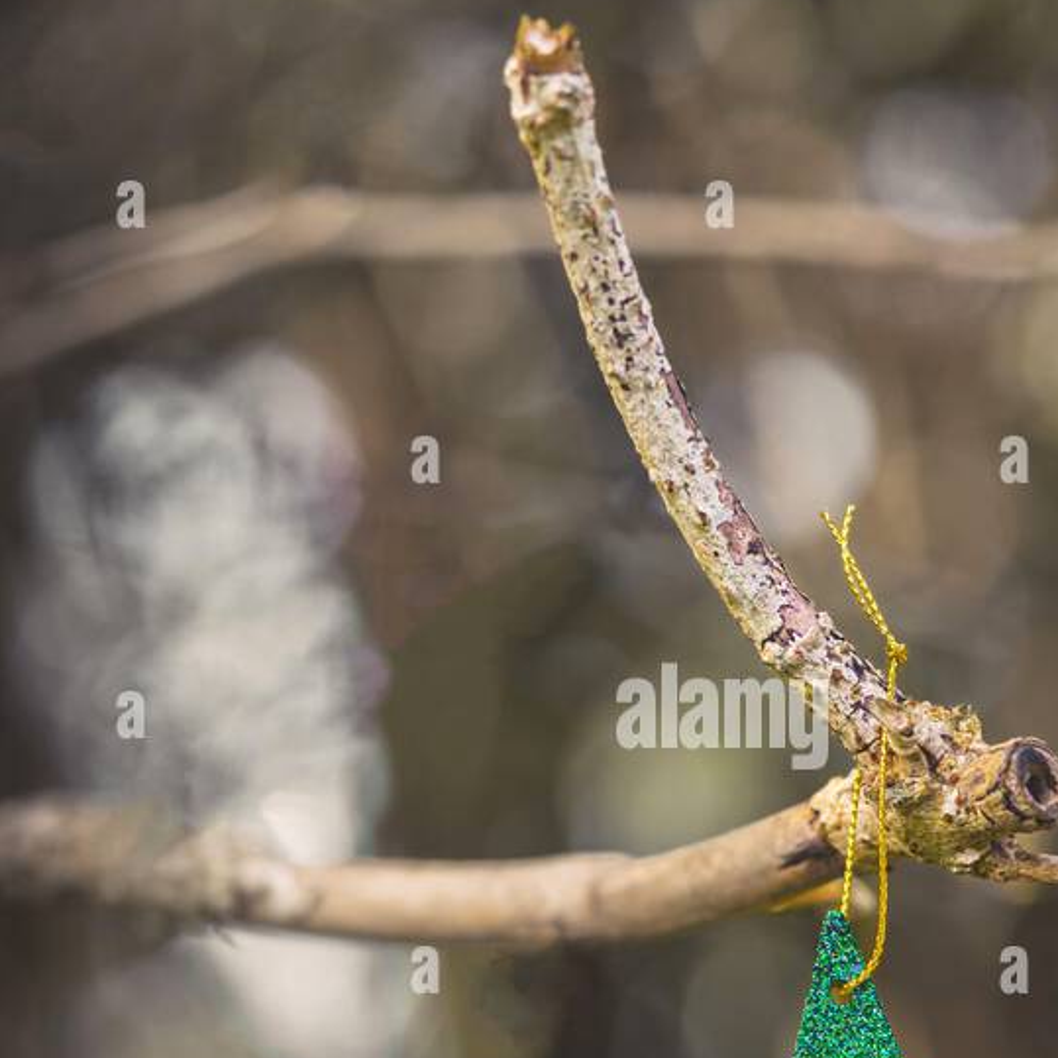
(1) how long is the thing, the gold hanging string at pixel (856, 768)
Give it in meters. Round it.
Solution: 0.05 m
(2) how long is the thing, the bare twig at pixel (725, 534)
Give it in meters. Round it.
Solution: 0.10 m
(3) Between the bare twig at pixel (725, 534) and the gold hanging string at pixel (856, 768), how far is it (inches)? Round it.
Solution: 1 in
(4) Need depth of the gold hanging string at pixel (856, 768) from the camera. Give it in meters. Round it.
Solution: 0.35 m
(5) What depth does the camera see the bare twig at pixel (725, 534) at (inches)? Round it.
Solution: 14 in
